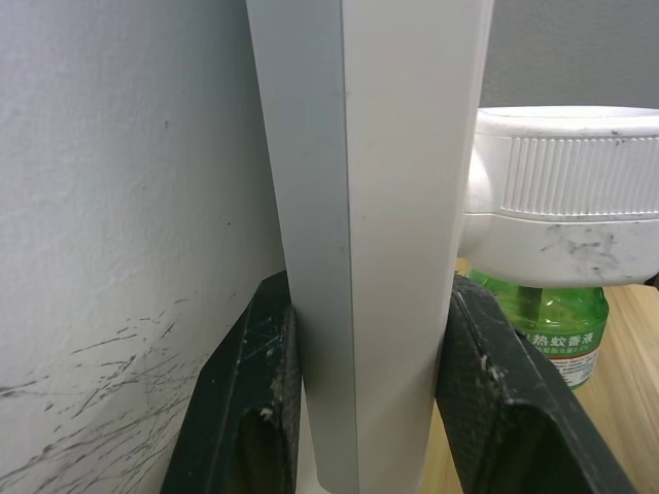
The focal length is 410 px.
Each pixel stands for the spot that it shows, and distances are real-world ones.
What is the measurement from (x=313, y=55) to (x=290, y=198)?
2.1 centimetres

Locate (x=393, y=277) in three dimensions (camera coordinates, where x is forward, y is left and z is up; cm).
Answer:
(6.4, -1.1, -0.6)

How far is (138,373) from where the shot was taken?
8.2cm

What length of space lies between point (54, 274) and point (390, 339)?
2.22 inches

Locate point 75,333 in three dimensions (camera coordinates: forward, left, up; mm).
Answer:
(70, 43, -16)

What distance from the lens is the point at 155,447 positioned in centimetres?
9.0

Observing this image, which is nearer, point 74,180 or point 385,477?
point 74,180

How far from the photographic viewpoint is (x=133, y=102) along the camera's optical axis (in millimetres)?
72

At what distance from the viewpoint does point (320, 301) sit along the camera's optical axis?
0.222 ft

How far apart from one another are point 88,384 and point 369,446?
5.7 centimetres

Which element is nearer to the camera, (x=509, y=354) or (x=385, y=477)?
(x=509, y=354)

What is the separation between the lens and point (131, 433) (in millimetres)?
83

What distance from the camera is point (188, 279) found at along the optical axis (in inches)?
3.52

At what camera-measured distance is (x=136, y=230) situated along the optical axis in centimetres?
7.6

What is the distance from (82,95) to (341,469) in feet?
0.300

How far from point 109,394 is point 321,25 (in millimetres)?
75

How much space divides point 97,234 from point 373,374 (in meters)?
0.055

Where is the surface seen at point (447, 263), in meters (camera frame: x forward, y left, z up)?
(0.065, -0.020, -0.004)

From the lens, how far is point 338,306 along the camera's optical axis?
0.219 ft

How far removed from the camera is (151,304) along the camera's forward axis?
3.24 inches

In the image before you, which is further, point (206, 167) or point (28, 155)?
point (206, 167)
